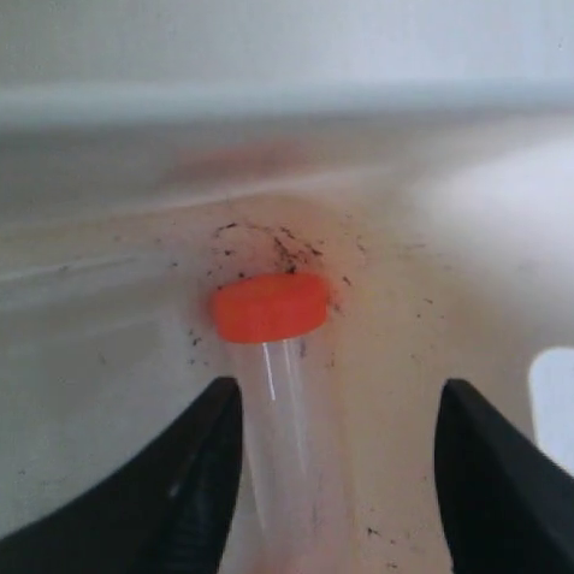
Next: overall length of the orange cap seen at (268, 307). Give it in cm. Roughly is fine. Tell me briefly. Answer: 4 cm or so.
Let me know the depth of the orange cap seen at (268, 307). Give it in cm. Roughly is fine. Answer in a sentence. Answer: That's 17 cm.
